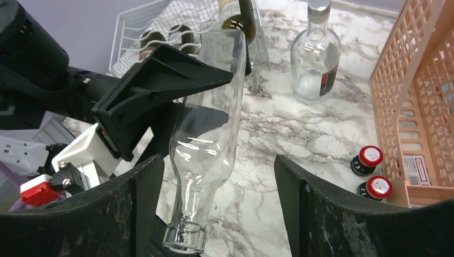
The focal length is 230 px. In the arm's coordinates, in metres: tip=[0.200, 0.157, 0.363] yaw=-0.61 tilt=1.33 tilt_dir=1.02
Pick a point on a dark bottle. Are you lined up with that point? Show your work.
Dark bottle: at (366, 160)
Going straight down, the gripper lands at: (272, 215)
Offset right in the image ≈ 0.172 m
Offset up in the image ≈ 0.074 m
Image right, in the arm's axes = (cos(yaw), sin(yaw)) = (cos(-0.61), sin(-0.61)) = (0.820, -0.573)
Image up, in the arm's axes = (-sin(yaw), cos(yaw)) = (0.573, 0.820)
Move = offset right × image right + offset up × image up = 0.172 × (0.820, -0.573) + 0.074 × (0.573, 0.820) = (0.183, -0.038) m
Target = tip + move = (0.200, 0.157) + (0.183, -0.038) = (0.383, 0.119) m
Distance to move = √(0.183² + (-0.038)²) = 0.187 m
Lined up (within 0.02 m)? 0.187 ≥ 0.02, so no
